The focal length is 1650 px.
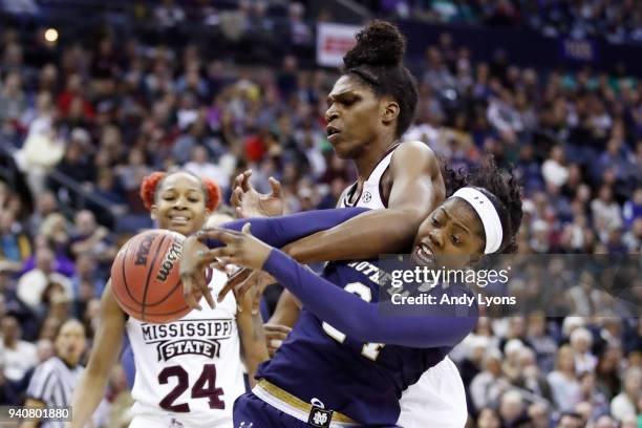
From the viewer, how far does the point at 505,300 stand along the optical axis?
20.9 feet

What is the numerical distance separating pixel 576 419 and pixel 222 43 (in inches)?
501

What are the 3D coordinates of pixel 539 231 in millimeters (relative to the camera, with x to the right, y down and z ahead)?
(2623, 208, 19782)

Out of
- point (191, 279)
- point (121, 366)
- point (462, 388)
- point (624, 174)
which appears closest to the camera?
point (191, 279)

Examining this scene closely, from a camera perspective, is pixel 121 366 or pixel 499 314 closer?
pixel 499 314

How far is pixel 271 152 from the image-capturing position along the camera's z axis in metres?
19.9

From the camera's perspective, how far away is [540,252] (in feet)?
63.5

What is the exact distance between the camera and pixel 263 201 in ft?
20.5

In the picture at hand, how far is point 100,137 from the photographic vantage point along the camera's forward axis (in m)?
18.6

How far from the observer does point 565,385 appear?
49.9 ft

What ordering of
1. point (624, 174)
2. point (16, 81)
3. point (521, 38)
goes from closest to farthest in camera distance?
point (16, 81), point (624, 174), point (521, 38)

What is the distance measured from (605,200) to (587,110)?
4902 mm

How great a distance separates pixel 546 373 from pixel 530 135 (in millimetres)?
10173

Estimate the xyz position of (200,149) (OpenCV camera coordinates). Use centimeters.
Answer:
(-132, -71, 1817)

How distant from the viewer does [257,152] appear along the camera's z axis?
2000 cm

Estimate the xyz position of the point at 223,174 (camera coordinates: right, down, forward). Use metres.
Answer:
(-1.08, -0.44, 18.28)

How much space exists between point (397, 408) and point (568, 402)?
953 cm

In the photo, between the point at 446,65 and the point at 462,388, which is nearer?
the point at 462,388

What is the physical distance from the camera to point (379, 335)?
507 centimetres

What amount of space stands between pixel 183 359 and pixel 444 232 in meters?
2.25

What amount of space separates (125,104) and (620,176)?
8.09m

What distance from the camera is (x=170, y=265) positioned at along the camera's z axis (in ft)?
18.6
